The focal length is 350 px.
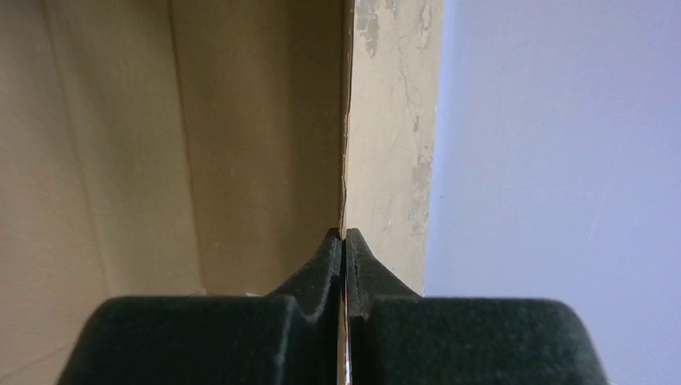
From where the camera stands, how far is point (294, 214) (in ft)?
0.655

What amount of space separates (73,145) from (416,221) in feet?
1.554

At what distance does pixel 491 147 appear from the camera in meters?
0.528

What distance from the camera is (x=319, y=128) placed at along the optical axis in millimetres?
186

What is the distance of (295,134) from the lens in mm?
190

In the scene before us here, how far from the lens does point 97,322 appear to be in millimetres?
33

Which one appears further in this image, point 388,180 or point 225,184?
point 388,180

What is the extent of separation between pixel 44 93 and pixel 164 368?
15.9cm

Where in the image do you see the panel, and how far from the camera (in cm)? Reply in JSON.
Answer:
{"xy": [242, 136], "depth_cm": 19.7}

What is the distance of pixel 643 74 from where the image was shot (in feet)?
1.294

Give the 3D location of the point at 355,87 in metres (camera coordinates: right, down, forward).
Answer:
(0.008, -0.103, 0.323)

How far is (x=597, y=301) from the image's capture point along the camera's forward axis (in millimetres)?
535

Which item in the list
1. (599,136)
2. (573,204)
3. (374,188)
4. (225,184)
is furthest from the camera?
(573,204)

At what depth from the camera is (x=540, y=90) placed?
1.505 ft

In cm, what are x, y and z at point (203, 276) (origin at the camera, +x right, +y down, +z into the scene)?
(-9.4, 5.1, 22.7)

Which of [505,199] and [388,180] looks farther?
[505,199]

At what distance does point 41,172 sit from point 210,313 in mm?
156

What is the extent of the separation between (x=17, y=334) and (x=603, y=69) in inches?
22.11
